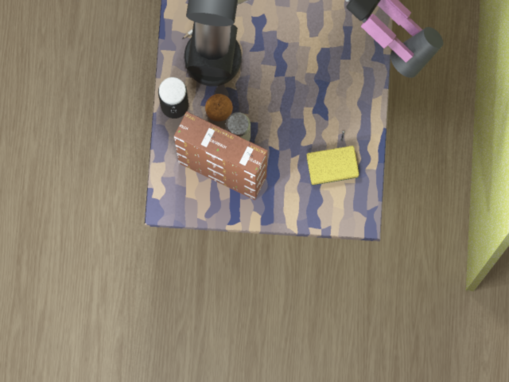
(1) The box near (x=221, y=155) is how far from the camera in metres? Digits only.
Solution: 4.55
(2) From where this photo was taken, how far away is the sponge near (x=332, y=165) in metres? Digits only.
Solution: 4.83
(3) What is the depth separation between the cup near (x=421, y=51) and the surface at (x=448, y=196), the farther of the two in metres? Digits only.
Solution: 1.00
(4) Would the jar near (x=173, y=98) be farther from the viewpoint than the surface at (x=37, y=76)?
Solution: no
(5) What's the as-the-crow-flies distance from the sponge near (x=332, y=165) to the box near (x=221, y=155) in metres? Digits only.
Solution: 0.37
